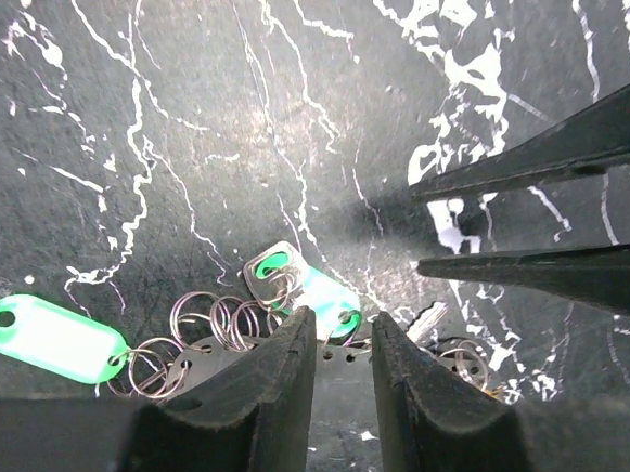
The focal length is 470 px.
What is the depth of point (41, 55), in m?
0.16
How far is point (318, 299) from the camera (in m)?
0.20
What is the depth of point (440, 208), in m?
0.21
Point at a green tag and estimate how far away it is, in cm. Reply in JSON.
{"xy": [34, 330], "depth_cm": 16.7}
